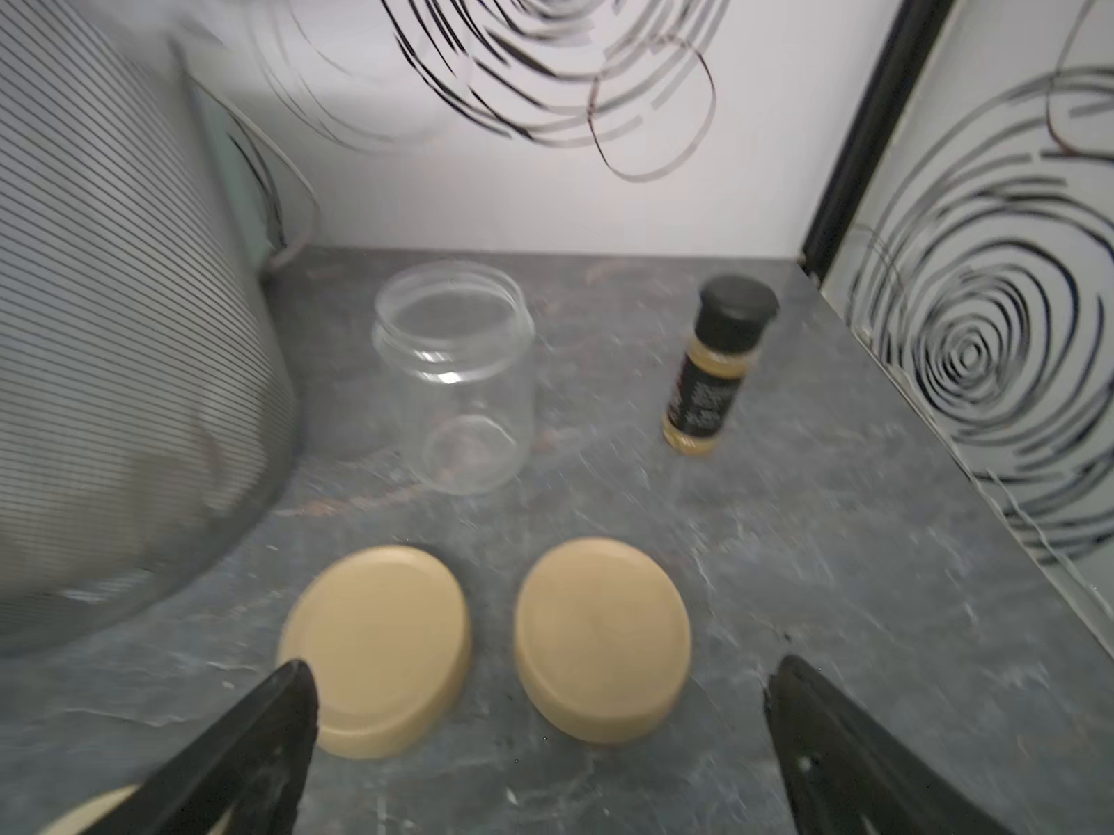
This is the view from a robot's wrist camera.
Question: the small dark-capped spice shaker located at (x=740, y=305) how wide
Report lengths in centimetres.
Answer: approx. 3.5 cm

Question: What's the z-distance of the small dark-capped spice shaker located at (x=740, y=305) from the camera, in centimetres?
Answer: approx. 24.6 cm

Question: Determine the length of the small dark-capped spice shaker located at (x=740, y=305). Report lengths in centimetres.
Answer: approx. 10.9 cm

